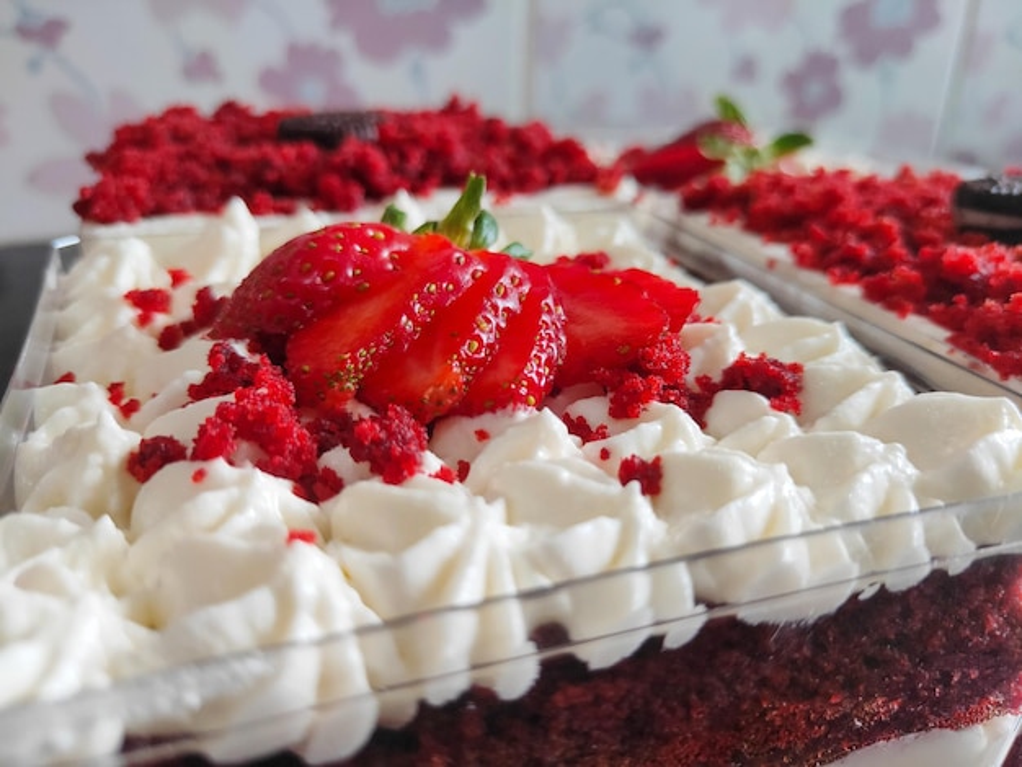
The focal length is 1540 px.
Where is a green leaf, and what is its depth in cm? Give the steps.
Position in the image: (464, 211)
Opposite edges: (451, 240), (480, 177)
Span in the image = √((480 − 451)² + (240 − 177)²) = 69 px
Physical span ≈ 1.1 cm
Depth = focal length × physical span / span in the image = 1540 × 1.1 / 69 = 24.6 cm
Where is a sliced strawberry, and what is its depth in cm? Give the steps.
Position in the image: (311, 278)
Opposite edges: (211, 330), (405, 232)
Span in the image = √((405 − 211)² + (330 − 232)²) = 217 px
Physical span ≈ 3.1 cm
Depth = focal length × physical span / span in the image = 1540 × 3.1 / 217 = 22.0 cm
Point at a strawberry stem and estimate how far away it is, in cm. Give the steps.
Position in the image: (462, 221)
Opposite edges: (386, 209), (531, 252)
Span in the image = √((531 − 386)² + (252 − 209)²) = 151 px
Physical span ≈ 2.3 cm
Depth = focal length × physical span / span in the image = 1540 × 2.3 / 151 = 23.5 cm
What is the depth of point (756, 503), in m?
0.197
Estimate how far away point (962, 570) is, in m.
0.201
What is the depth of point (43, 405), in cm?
22.2
